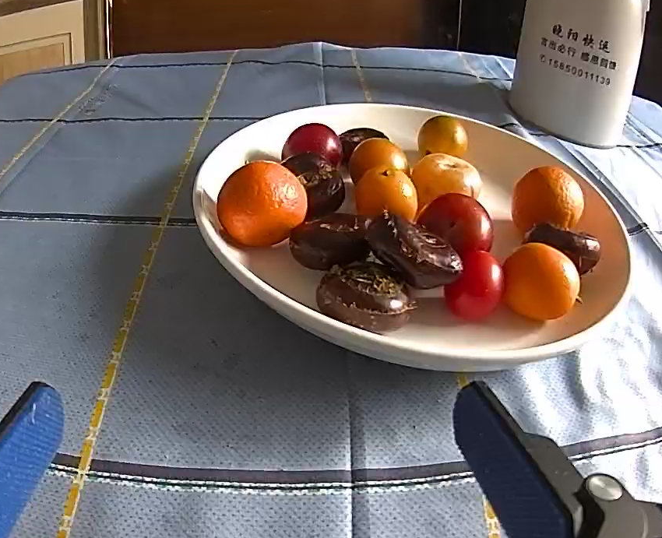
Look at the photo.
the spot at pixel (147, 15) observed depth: 0.999 metres.
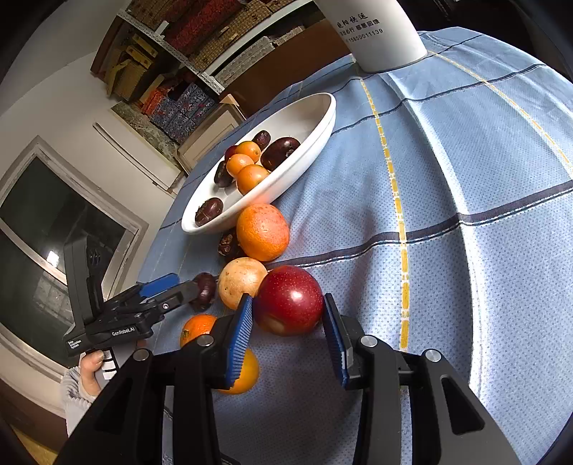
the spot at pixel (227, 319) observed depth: 0.097 metres.
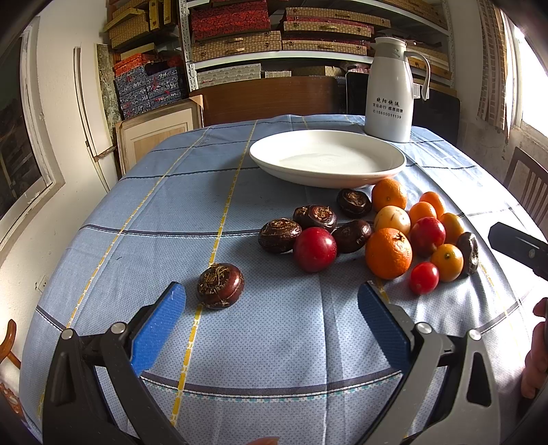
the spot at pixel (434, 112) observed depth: 0.946 metres.
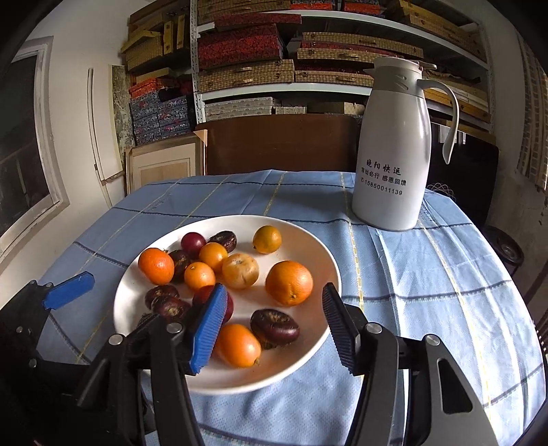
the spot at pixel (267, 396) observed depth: 0.138 metres.
